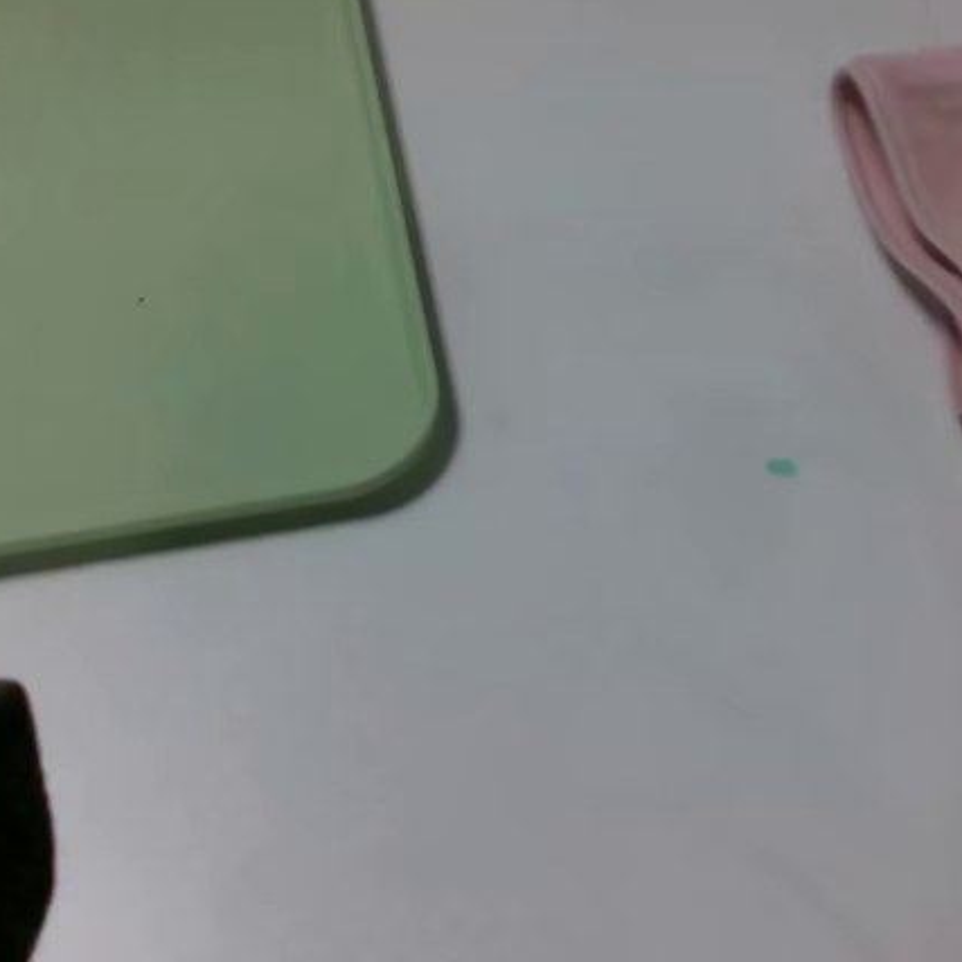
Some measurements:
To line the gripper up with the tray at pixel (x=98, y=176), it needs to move six inches to the left.
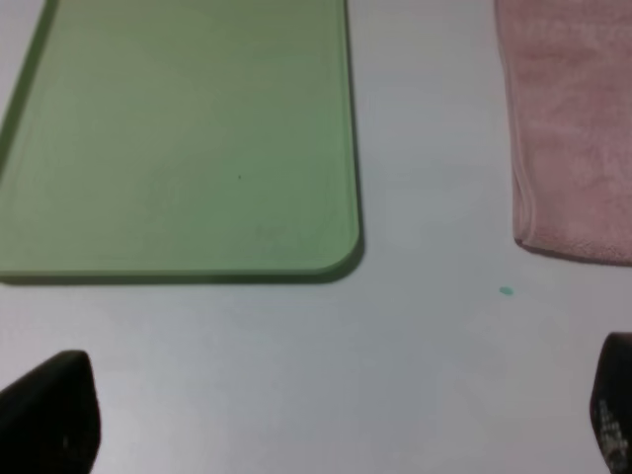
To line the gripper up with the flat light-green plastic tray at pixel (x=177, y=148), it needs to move four inches to the left.
